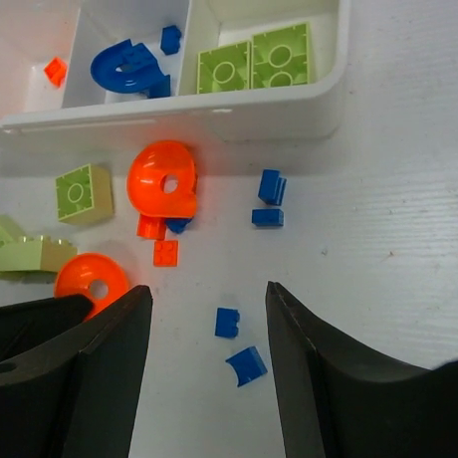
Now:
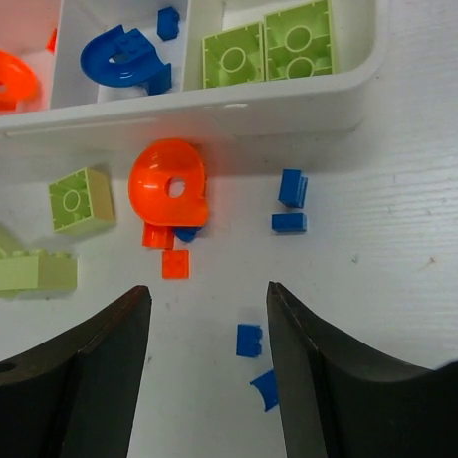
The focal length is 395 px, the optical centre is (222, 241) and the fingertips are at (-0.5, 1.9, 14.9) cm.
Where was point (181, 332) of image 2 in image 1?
[167, 314]
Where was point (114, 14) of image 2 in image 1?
[124, 30]
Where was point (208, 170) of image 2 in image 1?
[198, 170]
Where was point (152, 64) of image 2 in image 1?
[154, 74]
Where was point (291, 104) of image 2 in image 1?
[268, 110]
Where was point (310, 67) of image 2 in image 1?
[289, 80]
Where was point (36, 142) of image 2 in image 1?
[47, 139]
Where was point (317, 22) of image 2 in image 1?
[296, 42]
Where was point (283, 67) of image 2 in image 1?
[266, 80]
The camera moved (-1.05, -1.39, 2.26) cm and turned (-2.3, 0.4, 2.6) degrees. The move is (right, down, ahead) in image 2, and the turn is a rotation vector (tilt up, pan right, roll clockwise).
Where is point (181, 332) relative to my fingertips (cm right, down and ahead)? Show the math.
Match in image 1: (167, 314)
Lens distortion: small
Corrected for the turn = (167, 314) rotated by (2.3, -0.4, -2.6) degrees = (168, 300)
Disparity in y = 300 - 332 = -32 px
Pixels from centre = 300 - 241 = 59 px
Depth = (focal length × move down - pixels from centre × move ahead) / disparity = (395 × (-1.39) - 59 × 2.26) / (-32) = (-549.05 - 133.34) / (-32) = -682.39 / (-32) = 21.3 cm
Right of the camera = (x - centre x) × depth / focal length = (181 - 222) × 21.3 / 395 = -2.2 cm
Down from the camera = (y - centre y) × depth / focal length = (332 - 241) × 21.3 / 395 = 4.9 cm
Offset = (right, down, depth) - fingertips = (-2.2, 4.9, 21.3) - (-0.5, 1.9, 14.9) = (-1.7, 3.0, 6.4) cm
Between the fingers? no
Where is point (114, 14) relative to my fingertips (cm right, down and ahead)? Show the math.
Match in image 1: (124, 30)
Lens distortion: small
Corrected for the turn = (124, 30) rotated by (2.3, -0.4, -2.6) degrees = (109, 14)
Disparity in x = 109 - 114 = -5 px, too small to triangulate
Depth by eye ≈ 24.3 cm
Right of the camera ≈ -6.7 cm
Down from the camera ≈ -14.2 cm
Offset = (right, down, depth) - fingertips = (-6.7, -14.2, 24.3) - (-0.5, 1.9, 14.9) = (-6.2, -16.1, 9.4) cm
Between the fingers? no
